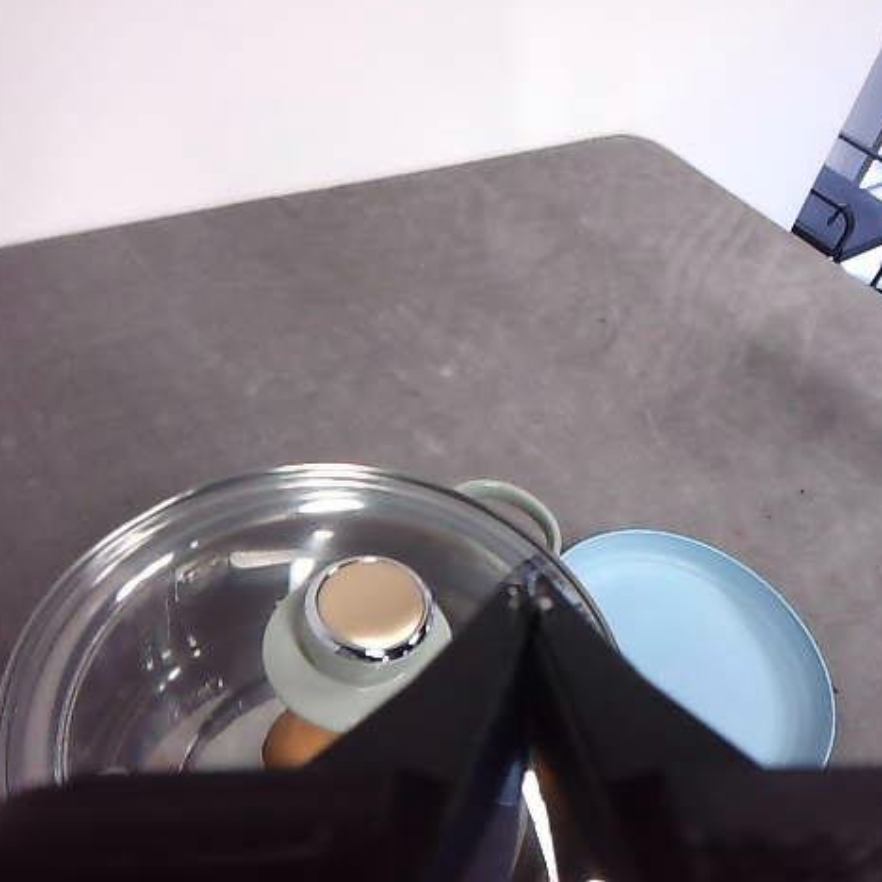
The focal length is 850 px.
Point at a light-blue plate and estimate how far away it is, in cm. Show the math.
Position in the image: (700, 626)
Edges: (585, 539), (834, 726)
Size in the image = sqrt((834 - 585)**2 + (726 - 539)**2) = 311 px
Real size ~ 19.6 cm
Depth = focal length * real size / size in the image = 850 * 19.6 / 311 = 53.6 cm
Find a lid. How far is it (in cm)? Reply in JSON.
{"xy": [232, 560], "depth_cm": 40.5}
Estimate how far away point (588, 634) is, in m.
0.108
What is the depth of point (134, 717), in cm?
37.7
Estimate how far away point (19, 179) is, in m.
0.678
